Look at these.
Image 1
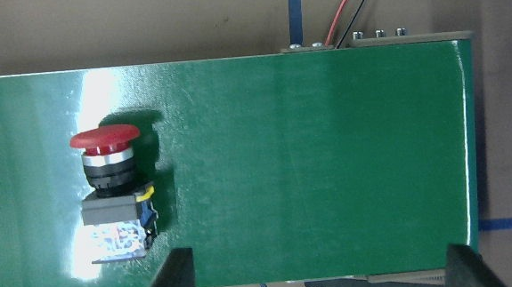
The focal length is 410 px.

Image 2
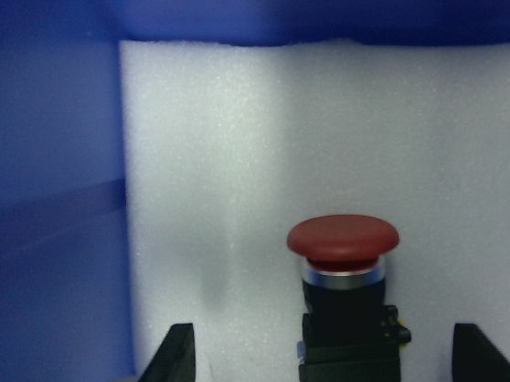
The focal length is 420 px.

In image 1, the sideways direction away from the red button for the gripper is right.
